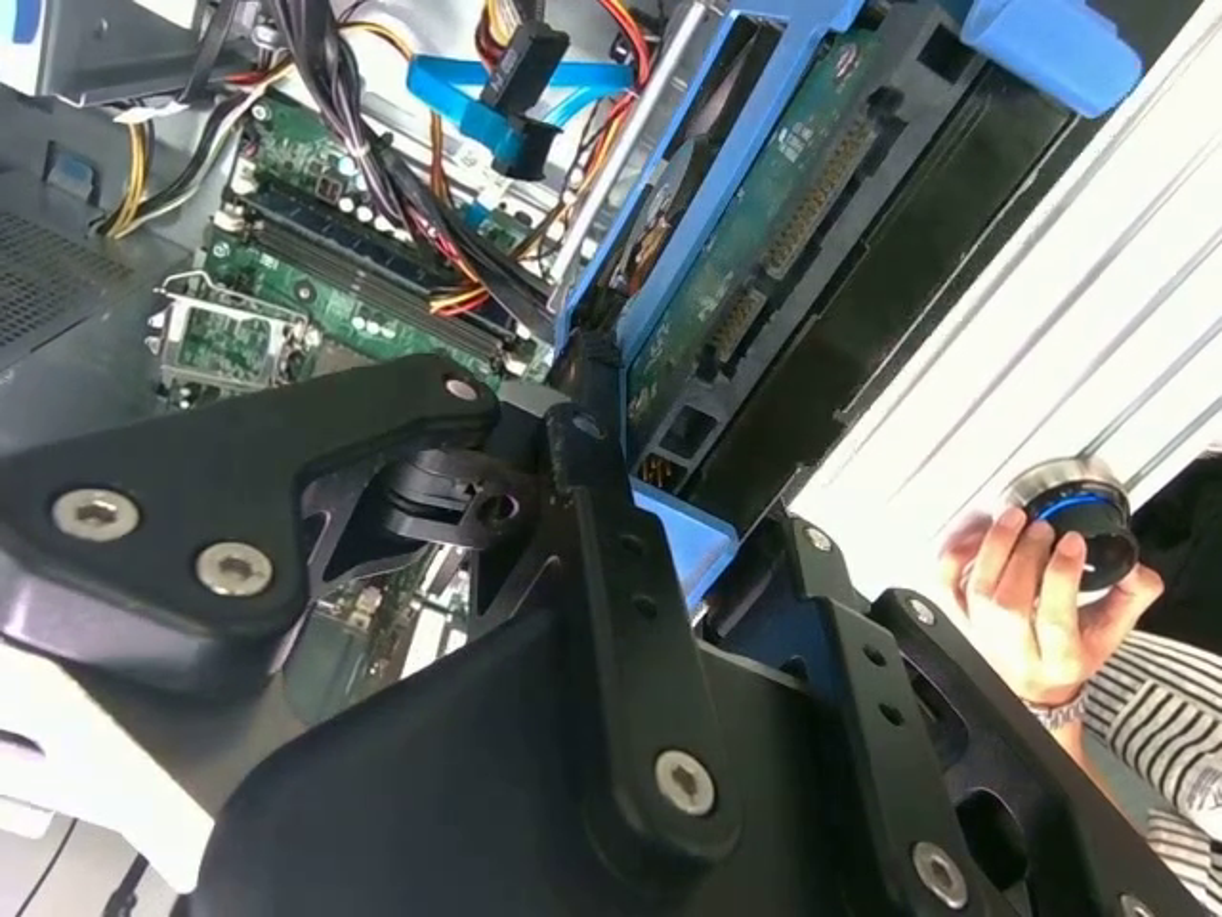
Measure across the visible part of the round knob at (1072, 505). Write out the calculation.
Physical span ≈ 7.6 cm
Edges: (1040, 462), (1125, 575)
Apparent span = √((1125 - 1040)² + (575 - 462)²) = 141 px
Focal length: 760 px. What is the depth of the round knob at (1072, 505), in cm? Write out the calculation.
Depth = focal length × physical span / apparent span = 760 × 7.6 / 141 = 41.0 cm
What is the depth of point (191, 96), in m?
0.271
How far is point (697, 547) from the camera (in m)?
0.123
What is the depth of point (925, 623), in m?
0.114
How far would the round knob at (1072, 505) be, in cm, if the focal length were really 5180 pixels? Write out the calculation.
Depth = focal length × physical span / apparent span = 5180 × 7.6 / 141 = 279.2 cm
